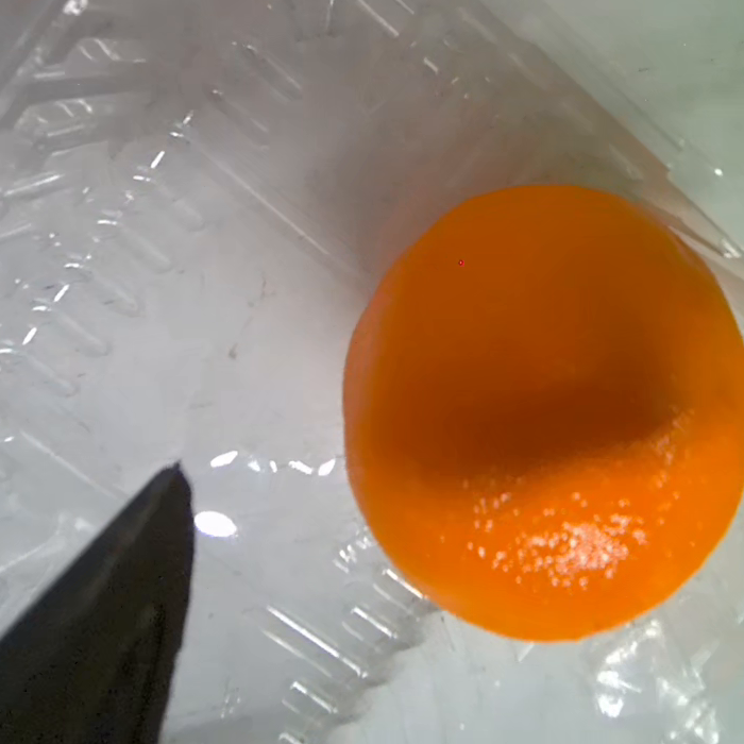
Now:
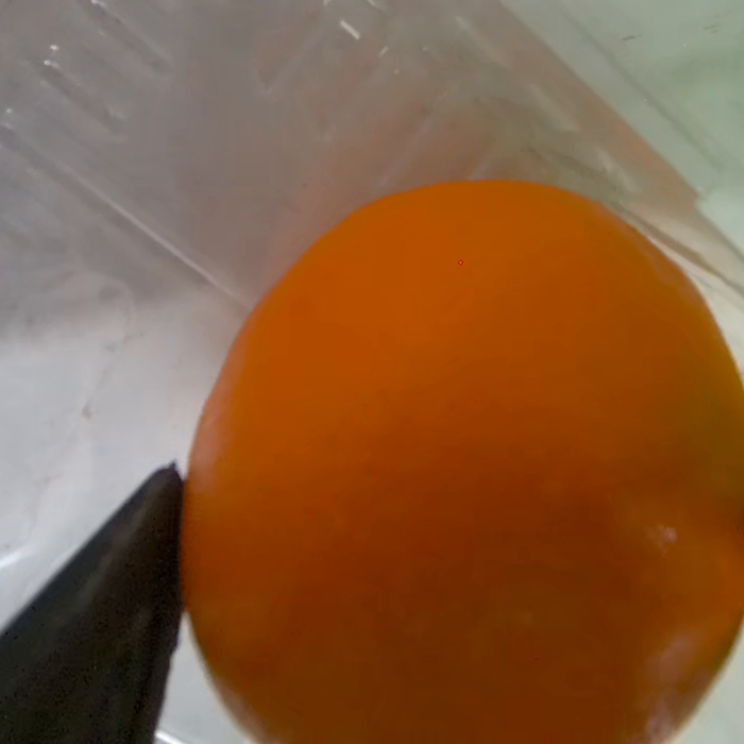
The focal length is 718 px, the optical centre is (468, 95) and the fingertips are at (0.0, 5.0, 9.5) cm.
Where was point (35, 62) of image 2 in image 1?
[206, 90]
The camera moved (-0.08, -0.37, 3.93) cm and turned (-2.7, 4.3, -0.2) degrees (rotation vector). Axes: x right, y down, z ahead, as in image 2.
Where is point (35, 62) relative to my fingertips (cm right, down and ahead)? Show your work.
In image 1: (206, 90)
Lens distortion: small
Corrected for the turn = (206, 90) rotated by (2.7, -4.3, 0.2) degrees = (143, 54)
Shift in x = 143 - 35 = 108 px
Pixels from centre = 143 - 468 = -325 px
Depth = (focal length * move right - pixels from centre * move ahead) / shift = (718 * (-0.08) - (-325) * 3.93) / 108 = (-57.44 - (-1277.25)) / 108 = 1219.81 / 108 = 11.3 cm
Right of the camera = (x - centre x) * depth / focal length = (35 - 468) * 11.3 / 718 = -6.8 cm
Down from the camera = (y - centre y) * depth / focal length = (62 - 95) * 11.3 / 718 = -0.5 cm
Offset = (right, down, depth) - fingertips = (-6.8, -0.5, 11.3) - (0.0, 5.0, 9.5) = (-6.8, -5.5, 1.8) cm
Between the fingers? no
